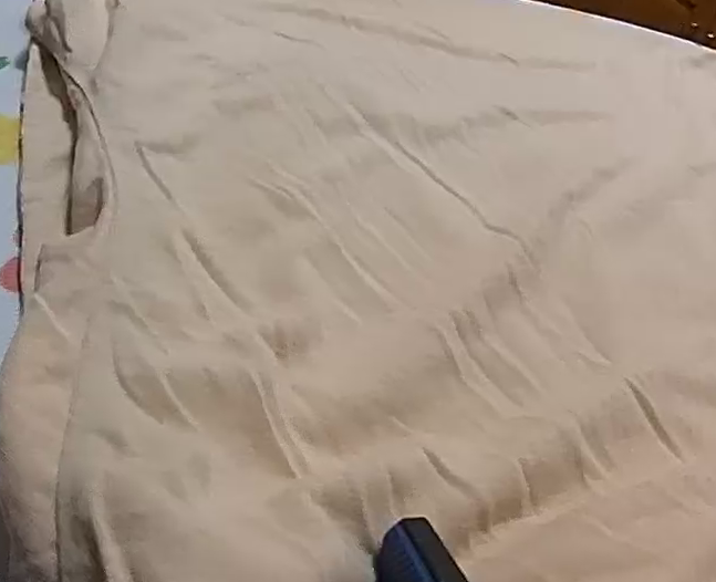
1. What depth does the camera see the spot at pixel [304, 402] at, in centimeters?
~12.8 cm.
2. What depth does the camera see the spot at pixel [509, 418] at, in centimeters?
~14.4 cm.
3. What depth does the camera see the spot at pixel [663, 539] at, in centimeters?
~13.2 cm.
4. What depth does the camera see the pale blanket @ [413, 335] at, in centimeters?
~15.2 cm.
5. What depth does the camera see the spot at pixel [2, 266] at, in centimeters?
~15.3 cm.
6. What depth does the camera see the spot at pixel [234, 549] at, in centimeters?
~9.5 cm.
